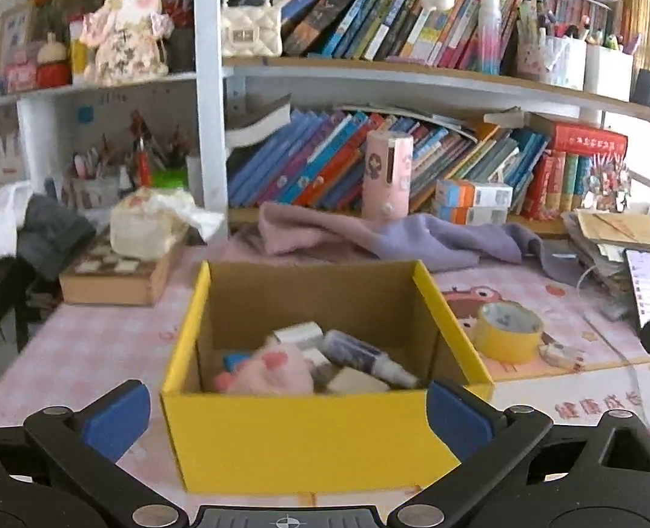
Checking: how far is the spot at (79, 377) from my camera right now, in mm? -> Its depth is about 439 millimeters.
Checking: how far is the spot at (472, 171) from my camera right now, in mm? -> Its depth is about 821 millimeters.
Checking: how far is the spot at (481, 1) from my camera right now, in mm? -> Its depth is about 670 millimeters.
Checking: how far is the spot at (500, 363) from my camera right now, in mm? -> Its depth is about 506 millimeters.
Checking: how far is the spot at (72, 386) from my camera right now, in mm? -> Its depth is about 427 millimeters.
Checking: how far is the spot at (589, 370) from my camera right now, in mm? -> Its depth is about 489 millimeters.
